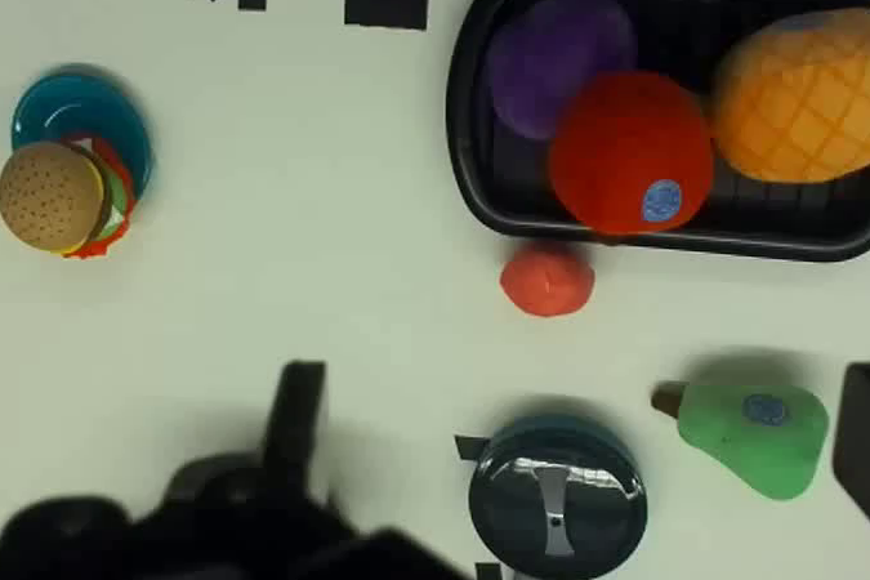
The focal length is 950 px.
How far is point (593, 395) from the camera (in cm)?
60.7
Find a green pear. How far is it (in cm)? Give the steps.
Pixel: (757, 436)
Endpoints: (738, 477), (741, 386)
Span in the image = sqrt((741 - 738)**2 + (477 - 386)**2) = 91 px
Actual span ~ 5.3 cm
Distance = focal length * actual span / span in the image = 950 * 5.3 / 91 = 55.3 cm
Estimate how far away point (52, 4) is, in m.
0.60
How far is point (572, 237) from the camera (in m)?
0.56
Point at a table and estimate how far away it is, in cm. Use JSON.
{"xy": [289, 297], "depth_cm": 63.0}
